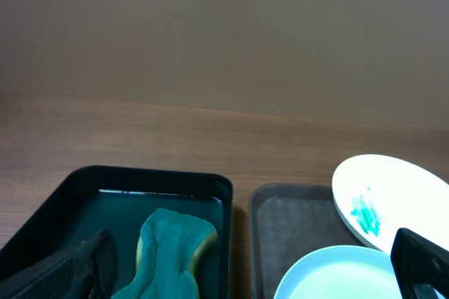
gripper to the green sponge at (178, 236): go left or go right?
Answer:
Aligning the TCP with the green sponge at (178, 236) requires a shift to the left.
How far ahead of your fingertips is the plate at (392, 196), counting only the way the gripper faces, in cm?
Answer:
In the pointing direction, the distance still to close between the jaws and the plate at (392, 196) is 24.5 centimetres.
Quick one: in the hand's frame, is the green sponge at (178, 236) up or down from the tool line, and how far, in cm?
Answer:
For the arm to point straight at the green sponge at (178, 236), its up/down shift in the gripper's frame is 12.2 centimetres down.
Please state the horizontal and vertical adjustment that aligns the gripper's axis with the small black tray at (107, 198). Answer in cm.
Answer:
The sideways and vertical offset from the gripper's axis to the small black tray at (107, 198) is 17.9 centimetres left and 13.1 centimetres down.
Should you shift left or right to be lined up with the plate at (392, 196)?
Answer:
For alignment with the plate at (392, 196), the direction of travel is right.
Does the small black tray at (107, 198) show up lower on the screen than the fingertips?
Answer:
No.
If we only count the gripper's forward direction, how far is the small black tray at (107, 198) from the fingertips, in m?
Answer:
Projected onto the approach axis, the distance from the fingertips to the small black tray at (107, 198) comes to 0.202 metres.
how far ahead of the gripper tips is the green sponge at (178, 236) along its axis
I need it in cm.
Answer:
The forward distance from the fingertips along the tool axis to the green sponge at (178, 236) is 12.9 centimetres.
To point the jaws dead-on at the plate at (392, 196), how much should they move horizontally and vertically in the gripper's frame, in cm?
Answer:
To line the gripper up with the plate at (392, 196) in its own frame, it should move 19.2 centimetres right and 16.0 centimetres down.
